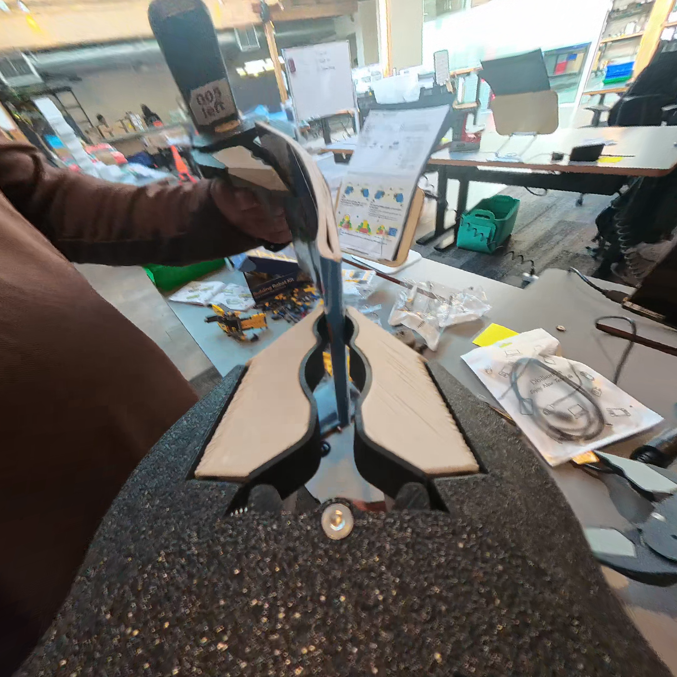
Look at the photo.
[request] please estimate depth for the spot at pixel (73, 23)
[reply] Depth: 414.0 centimeters.
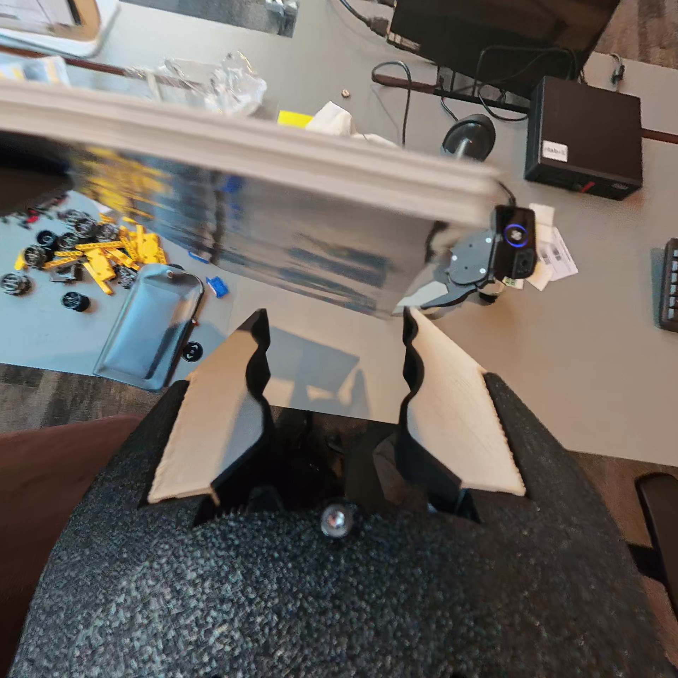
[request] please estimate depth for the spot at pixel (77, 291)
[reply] Depth: 48.7 centimeters.
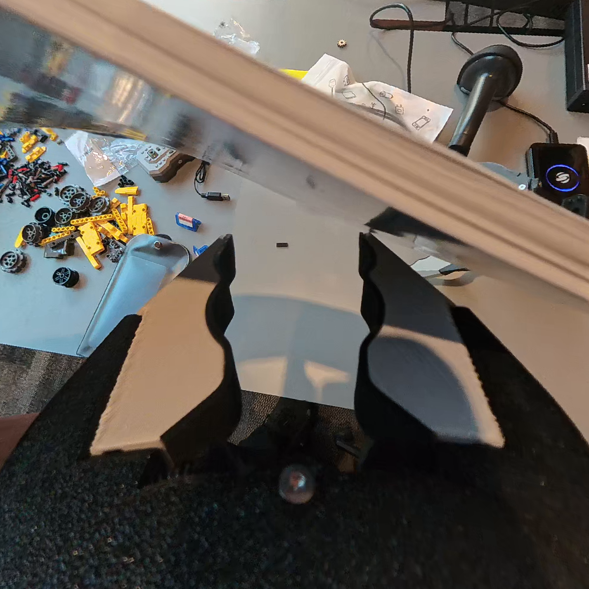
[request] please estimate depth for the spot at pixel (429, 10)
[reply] Depth: 50.4 centimeters.
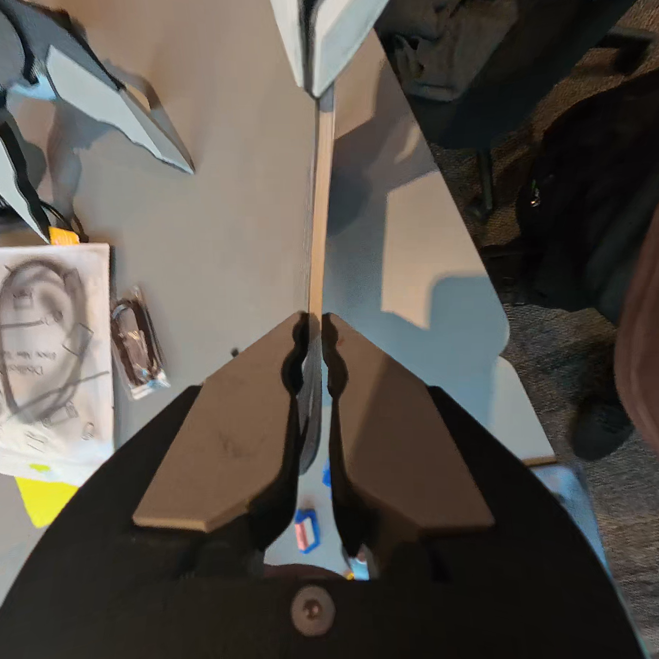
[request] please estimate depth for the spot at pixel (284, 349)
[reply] Depth: 10.8 centimeters.
